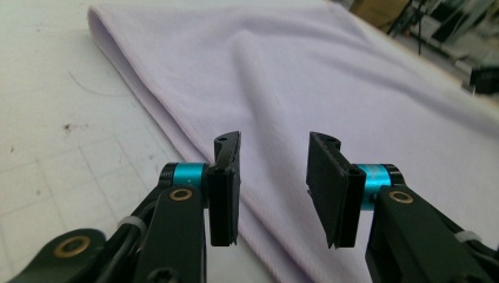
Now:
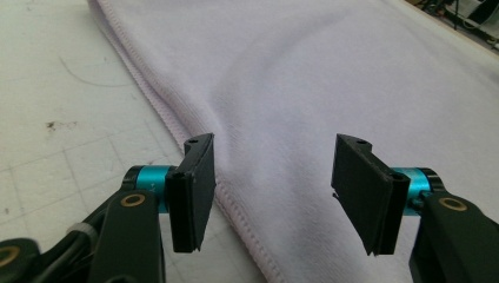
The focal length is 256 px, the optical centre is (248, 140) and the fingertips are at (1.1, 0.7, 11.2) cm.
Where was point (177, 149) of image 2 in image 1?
[171, 146]
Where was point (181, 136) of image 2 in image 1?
[174, 136]
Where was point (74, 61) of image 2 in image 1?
[81, 75]
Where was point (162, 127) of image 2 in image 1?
[158, 130]
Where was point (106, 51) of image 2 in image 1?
[107, 67]
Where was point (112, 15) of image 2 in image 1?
[118, 34]
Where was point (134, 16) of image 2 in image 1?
[136, 35]
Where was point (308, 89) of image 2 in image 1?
[278, 100]
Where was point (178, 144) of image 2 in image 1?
[172, 142]
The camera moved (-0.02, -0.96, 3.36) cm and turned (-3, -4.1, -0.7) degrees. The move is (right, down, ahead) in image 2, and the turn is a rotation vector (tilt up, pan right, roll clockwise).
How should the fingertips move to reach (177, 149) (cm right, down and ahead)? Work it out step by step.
Match in image 1: (171, 146)
Lens distortion: small
Corrected for the turn = (171, 146) rotated by (3, 4.1, 0.7) degrees = (191, 132)
Shift in y = 132 - 149 = -17 px
Pixels from centre = 132 - 140 = -8 px
Depth = (focal length * move down - pixels from centre * move ahead) / shift = (256 * (-0.96) - (-8) * 3.36) / (-17) = (-245.76 - (-26.88)) / (-17) = -218.88 / (-17) = 12.9 cm
Right of the camera = (x - centre x) * depth / focal length = (177 - 248) * 12.9 / 256 = -3.6 cm
Down from the camera = (y - centre y) * depth / focal length = (149 - 140) * 12.9 / 256 = 0.5 cm
Offset = (right, down, depth) - fingertips = (-3.6, 0.5, 12.9) - (1.1, 0.7, 11.2) = (-4.7, -0.2, 1.7) cm
Between the fingers? no
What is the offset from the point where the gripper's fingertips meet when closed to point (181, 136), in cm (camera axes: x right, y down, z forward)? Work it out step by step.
Match in image 1: (174, 136)
Lens distortion: small
Corrected for the turn = (174, 136) rotated by (3, 4.1, 0.7) degrees = (193, 122)
Shift in y = 122 - 136 = -14 px
Pixels from centre = 122 - 140 = -18 px
Depth = (focal length * move down - pixels from centre * move ahead) / shift = (256 * (-0.96) - (-18) * 3.36) / (-14) = (-245.76 - (-60.48)) / (-14) = -185.28 / (-14) = 13.2 cm
Right of the camera = (x - centre x) * depth / focal length = (181 - 248) * 13.2 / 256 = -3.5 cm
Down from the camera = (y - centre y) * depth / focal length = (136 - 140) * 13.2 / 256 = -0.2 cm
Offset = (right, down, depth) - fingertips = (-3.5, -0.2, 13.2) - (1.1, 0.7, 11.2) = (-4.6, -0.9, 2.0) cm
Between the fingers? no
